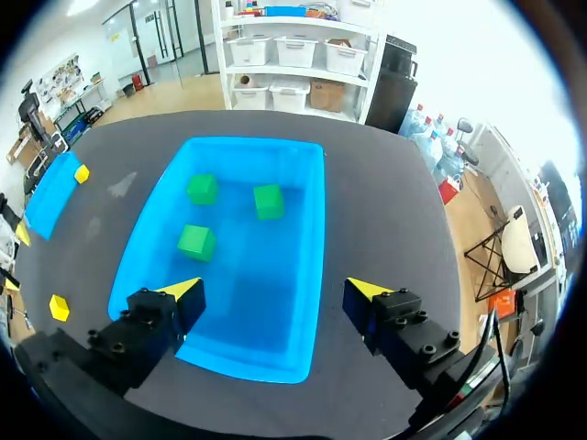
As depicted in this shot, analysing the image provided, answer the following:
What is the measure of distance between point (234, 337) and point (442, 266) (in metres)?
0.284

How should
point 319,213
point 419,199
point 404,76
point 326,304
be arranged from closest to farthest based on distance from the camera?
point 319,213
point 326,304
point 419,199
point 404,76

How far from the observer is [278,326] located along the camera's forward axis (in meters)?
0.167

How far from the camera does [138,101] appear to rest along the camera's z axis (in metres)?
2.205

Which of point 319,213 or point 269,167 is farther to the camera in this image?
point 269,167

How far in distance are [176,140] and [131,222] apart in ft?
0.628

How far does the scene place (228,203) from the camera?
0.801 ft

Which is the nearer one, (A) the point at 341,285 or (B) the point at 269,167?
(A) the point at 341,285

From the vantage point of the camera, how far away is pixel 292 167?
0.231m

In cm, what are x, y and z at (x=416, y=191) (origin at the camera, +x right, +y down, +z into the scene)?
(22.9, -3.9, 27.1)

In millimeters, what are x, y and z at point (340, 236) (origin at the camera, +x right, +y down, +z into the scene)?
(71, 26, 226)

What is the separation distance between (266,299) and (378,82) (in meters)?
1.486

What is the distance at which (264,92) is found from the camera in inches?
49.43

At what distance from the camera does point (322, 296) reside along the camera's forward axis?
0.616ft

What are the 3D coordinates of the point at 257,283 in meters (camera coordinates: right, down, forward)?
(-0.026, 0.072, 0.192)

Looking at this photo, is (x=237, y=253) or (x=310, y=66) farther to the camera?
(x=310, y=66)

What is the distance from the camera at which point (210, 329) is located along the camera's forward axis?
16.3 centimetres

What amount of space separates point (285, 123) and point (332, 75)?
3.503 ft

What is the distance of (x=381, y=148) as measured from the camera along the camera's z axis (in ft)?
1.059

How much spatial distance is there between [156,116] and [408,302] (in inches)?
24.07

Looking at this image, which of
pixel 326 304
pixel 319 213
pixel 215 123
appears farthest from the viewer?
pixel 215 123

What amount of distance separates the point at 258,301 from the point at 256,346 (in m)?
0.049

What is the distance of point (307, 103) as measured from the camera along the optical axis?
4.660ft
